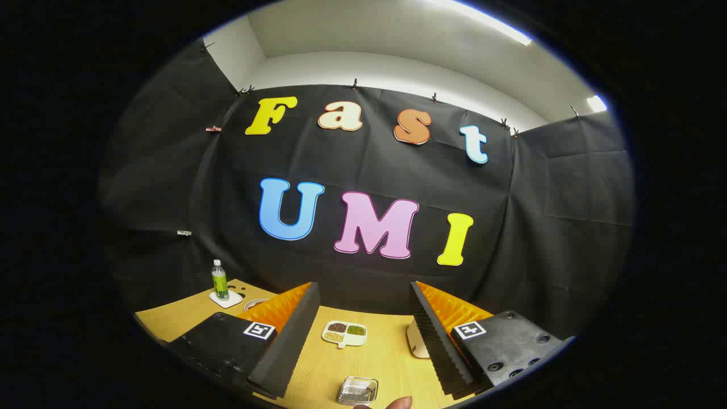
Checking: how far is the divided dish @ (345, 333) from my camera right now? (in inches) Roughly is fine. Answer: 21 in.
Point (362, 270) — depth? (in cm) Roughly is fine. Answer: 83 cm.
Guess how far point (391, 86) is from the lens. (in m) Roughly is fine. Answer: 0.84 m.
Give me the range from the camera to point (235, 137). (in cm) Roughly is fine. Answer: 81 cm.
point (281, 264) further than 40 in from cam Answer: No.
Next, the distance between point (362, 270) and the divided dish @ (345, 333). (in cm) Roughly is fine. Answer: 35 cm.
